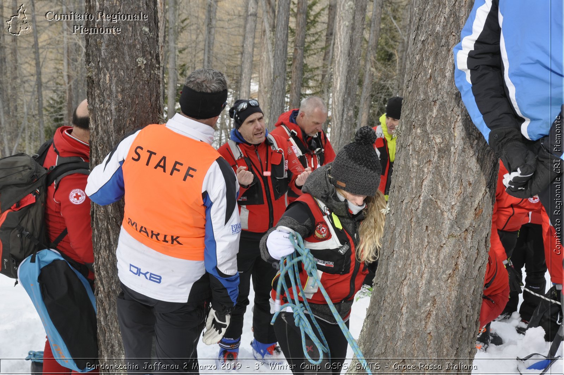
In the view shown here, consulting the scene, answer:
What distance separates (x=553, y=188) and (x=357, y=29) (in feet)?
21.9

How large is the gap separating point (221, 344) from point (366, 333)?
6.23 feet

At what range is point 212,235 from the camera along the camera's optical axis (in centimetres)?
213

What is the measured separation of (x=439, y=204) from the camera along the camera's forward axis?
1.69 m

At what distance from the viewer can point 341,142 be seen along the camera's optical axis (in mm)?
7340

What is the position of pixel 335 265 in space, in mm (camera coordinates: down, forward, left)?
(465, 2381, -321)

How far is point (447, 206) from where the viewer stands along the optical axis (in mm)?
1683

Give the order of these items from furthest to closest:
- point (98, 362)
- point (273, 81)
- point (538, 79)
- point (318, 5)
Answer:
point (318, 5), point (273, 81), point (98, 362), point (538, 79)

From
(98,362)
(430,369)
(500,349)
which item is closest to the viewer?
(430,369)

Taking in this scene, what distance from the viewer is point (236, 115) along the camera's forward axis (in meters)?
3.40

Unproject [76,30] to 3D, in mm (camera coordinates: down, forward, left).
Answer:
(-1446, 3682, 1897)

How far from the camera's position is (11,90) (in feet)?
51.5

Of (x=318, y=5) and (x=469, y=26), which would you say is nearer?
(x=469, y=26)

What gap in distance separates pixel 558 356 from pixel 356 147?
9.45 ft

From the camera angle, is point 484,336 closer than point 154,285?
No

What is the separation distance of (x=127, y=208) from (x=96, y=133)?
2.17 feet

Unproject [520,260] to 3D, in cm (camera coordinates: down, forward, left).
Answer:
(84, 457, -274)

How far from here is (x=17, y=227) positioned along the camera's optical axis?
2.50 meters

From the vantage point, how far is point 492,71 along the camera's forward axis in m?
1.46

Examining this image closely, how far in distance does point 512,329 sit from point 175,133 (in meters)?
4.06

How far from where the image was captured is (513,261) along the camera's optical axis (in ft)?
15.2

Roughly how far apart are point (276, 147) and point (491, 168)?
7.17 ft

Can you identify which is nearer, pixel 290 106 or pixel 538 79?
pixel 538 79
